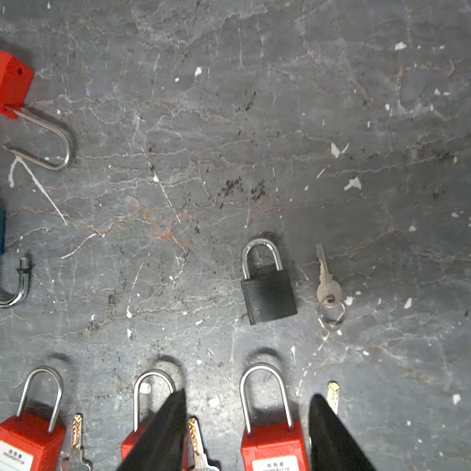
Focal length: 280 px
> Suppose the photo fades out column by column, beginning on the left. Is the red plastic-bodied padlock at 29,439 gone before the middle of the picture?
Yes.
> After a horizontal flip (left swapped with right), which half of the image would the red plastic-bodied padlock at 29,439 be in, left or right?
Right.
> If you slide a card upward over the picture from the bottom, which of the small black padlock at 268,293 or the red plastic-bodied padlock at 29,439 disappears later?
The small black padlock.
